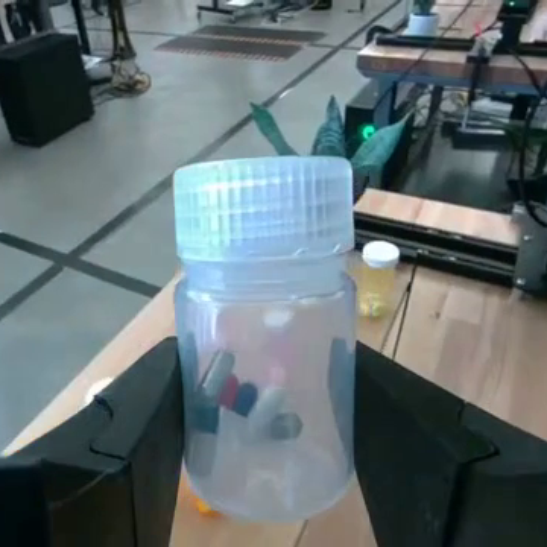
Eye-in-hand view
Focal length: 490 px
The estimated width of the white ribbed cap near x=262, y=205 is 1.7cm.
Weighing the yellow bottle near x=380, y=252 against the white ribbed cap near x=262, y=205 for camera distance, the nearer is the white ribbed cap.
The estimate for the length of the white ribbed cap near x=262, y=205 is 3.4cm.
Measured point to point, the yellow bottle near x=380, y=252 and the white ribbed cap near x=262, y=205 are 31.7cm apart.
